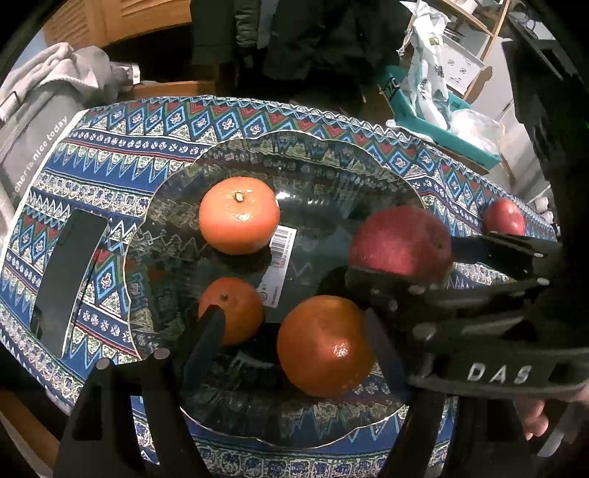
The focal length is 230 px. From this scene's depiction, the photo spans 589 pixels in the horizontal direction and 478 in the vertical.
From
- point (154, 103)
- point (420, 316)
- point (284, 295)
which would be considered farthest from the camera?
point (154, 103)

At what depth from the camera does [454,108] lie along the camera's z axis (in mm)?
490

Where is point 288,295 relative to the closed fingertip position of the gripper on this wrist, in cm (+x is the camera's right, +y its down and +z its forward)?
(-0.4, 0.4, 5.3)

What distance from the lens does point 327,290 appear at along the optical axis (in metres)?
0.189

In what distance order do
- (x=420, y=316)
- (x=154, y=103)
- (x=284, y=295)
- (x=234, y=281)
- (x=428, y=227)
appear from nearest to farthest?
(x=420, y=316) < (x=428, y=227) < (x=234, y=281) < (x=284, y=295) < (x=154, y=103)

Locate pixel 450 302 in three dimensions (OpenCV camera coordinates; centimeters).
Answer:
(5.4, 1.9, 6.2)

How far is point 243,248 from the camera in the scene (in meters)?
0.163

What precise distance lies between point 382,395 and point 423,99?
0.572 m

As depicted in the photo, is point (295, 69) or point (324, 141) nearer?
point (324, 141)

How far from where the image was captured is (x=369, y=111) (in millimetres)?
491

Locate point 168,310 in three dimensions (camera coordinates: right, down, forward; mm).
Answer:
(-104, 52, 163)

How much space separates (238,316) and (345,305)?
6.6 cm

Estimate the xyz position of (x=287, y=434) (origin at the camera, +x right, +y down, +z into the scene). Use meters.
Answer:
(-0.004, 0.143, 0.129)

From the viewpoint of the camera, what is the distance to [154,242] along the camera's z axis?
161mm

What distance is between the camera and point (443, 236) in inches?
4.40

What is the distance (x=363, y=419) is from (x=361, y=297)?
4.76 inches

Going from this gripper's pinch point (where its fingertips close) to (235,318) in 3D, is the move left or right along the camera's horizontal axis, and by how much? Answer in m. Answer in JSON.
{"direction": "left", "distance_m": 0.036}

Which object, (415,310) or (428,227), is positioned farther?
(428,227)

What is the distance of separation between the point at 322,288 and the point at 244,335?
0.079 m

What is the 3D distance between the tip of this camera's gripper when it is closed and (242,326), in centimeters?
3.6

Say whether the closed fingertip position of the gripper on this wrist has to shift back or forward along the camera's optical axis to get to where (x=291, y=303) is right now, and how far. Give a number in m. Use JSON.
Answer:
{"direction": "forward", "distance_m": 0.050}

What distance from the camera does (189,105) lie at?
0.228 metres

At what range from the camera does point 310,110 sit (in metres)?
0.251

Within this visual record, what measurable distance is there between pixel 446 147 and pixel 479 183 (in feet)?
0.625

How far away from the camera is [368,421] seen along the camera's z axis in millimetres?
138

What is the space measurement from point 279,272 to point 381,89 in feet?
1.727
